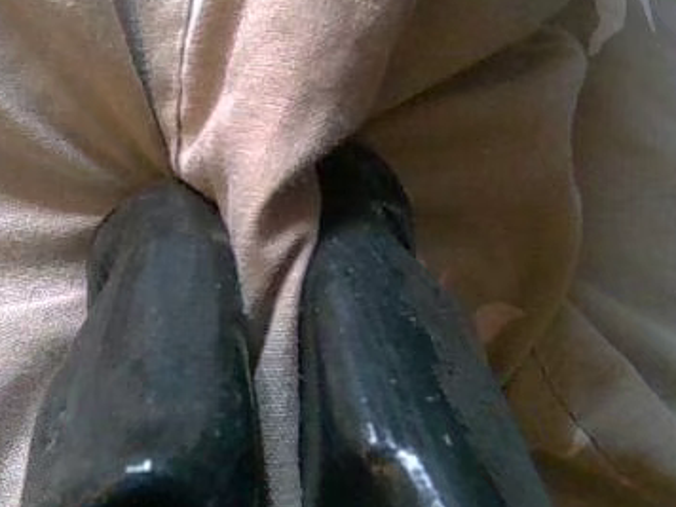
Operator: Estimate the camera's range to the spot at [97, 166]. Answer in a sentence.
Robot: Relative to the camera, the spot at [97, 166] sits at a depth of 3.5 in.
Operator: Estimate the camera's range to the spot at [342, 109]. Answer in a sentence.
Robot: Relative to the camera, the spot at [342, 109] sits at a depth of 2.8 in.
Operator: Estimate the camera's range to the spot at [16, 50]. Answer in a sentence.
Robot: Relative to the camera, the spot at [16, 50] sits at a depth of 3.3 in.
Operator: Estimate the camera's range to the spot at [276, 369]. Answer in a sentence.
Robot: Relative to the camera, the spot at [276, 369] sits at a depth of 2.7 in.
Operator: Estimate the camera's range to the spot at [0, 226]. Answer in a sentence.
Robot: Relative to the camera, the spot at [0, 226] sits at a depth of 3.5 in.
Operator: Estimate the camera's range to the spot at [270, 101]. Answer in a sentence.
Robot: Relative to the camera, the spot at [270, 101] sits at a depth of 2.8 in.
